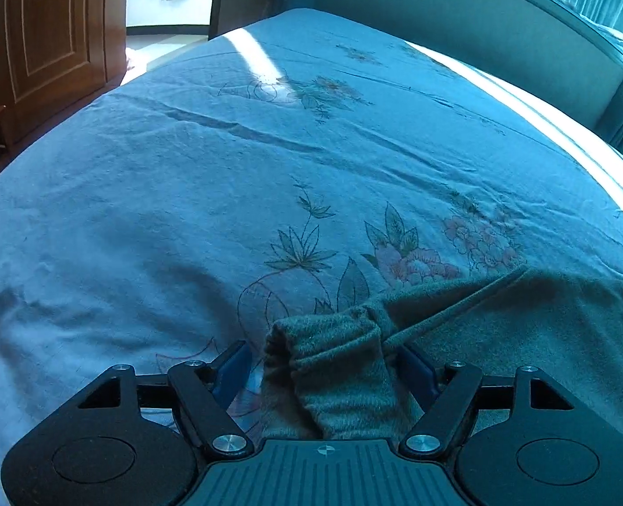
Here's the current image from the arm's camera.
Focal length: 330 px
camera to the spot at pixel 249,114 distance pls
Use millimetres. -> 281 mm
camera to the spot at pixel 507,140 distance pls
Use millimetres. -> 403 mm
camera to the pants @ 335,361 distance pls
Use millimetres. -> 123 mm
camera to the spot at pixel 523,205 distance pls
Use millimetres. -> 282 mm
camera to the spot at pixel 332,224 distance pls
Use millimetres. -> 210 mm
